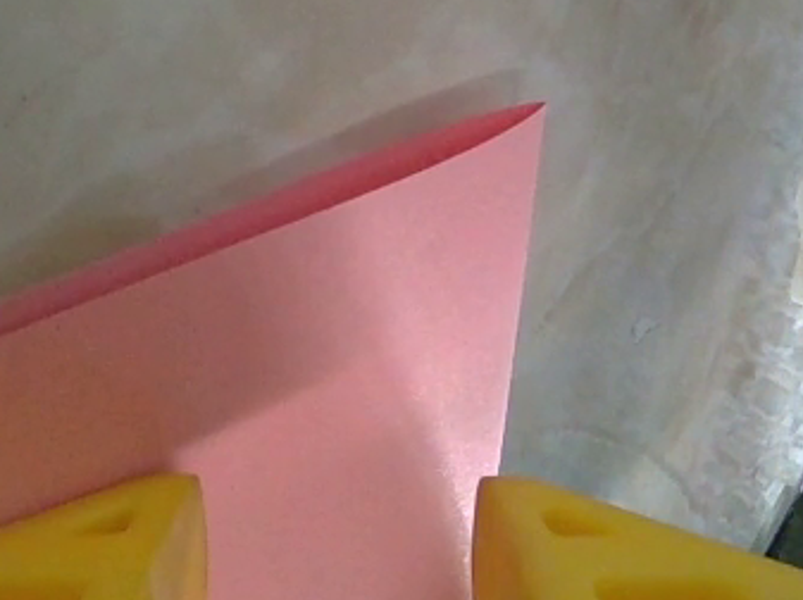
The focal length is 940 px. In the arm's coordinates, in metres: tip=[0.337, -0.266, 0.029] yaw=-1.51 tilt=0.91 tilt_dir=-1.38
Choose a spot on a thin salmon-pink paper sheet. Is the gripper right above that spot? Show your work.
Thin salmon-pink paper sheet: at (306, 351)
Where the gripper would land: (231, 463)
Offset right in the image ≈ 0.012 m
Offset up in the image ≈ 0.008 m
Image right, in the arm's axes = (cos(yaw), sin(yaw)) = (cos(-1.51), sin(-1.51)) = (0.061, -0.998)
Image up, in the arm's axes = (-sin(yaw), cos(yaw)) = (0.998, 0.061)
Move = offset right × image right + offset up × image up = 0.012 × (0.061, -0.998) + 0.008 × (0.998, 0.061) = (0.009, -0.011) m
Target = tip + move = (0.337, -0.266) + (0.009, -0.011) = (0.346, -0.277) m
Distance to move = √(0.009² + (-0.011)²) = 0.014 m
Lined up (within 0.02 m)? 0.014 < 0.02, so yes
